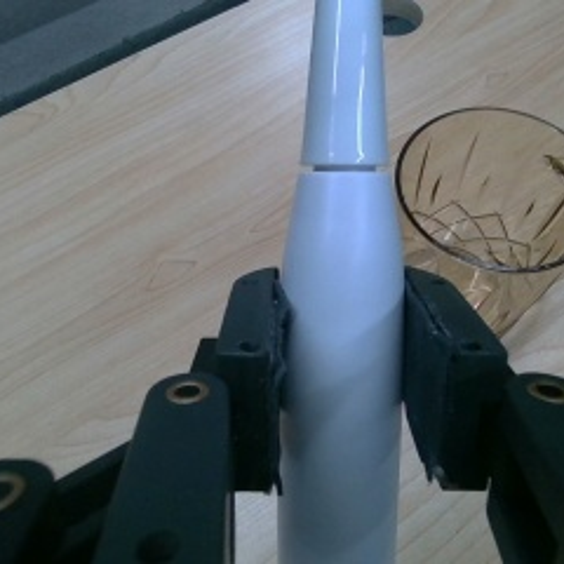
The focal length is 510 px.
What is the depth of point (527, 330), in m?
0.267
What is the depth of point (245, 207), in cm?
31.3
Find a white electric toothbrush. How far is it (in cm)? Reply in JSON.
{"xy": [344, 269], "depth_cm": 8.9}
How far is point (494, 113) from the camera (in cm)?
20.7
